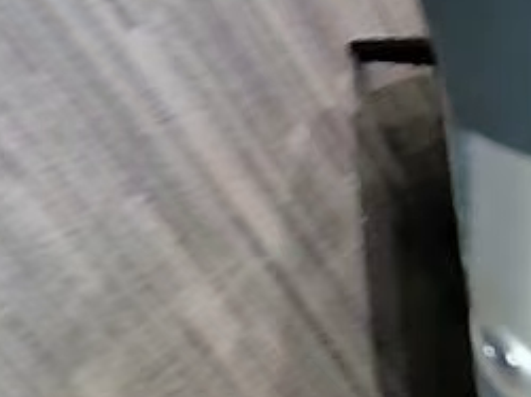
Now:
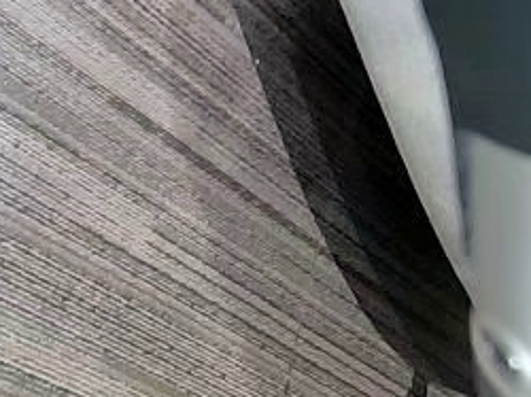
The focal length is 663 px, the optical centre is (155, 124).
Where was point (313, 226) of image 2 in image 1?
[380, 386]
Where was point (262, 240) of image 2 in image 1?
[331, 384]
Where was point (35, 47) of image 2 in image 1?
[198, 158]
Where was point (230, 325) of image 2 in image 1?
out of view
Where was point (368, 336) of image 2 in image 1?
out of view
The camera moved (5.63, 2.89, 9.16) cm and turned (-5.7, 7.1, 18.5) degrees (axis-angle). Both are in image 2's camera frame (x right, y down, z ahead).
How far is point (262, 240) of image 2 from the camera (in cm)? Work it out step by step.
Same point in image 1: (331, 384)
Lens distortion: small
With the camera's turn undone = (331, 384) rotated by (5.7, -7.1, -18.5) degrees = (301, 253)
Shift in x = 301 − 262 = 39 px
Pixels from centre = 301 − 155 = 146 px
Depth = (focal length × move right − pixels from centre × move ahead) / shift = (663 × 5.63 − 146 × 9.16) / 39 = (3732.69 − 1337.36) / 39 = 2395.33 / 39 = 61.4 cm
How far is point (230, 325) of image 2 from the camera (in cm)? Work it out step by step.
Same point in image 1: out of view, so can't triangulate
Estimated depth ≈ 56.5 cm
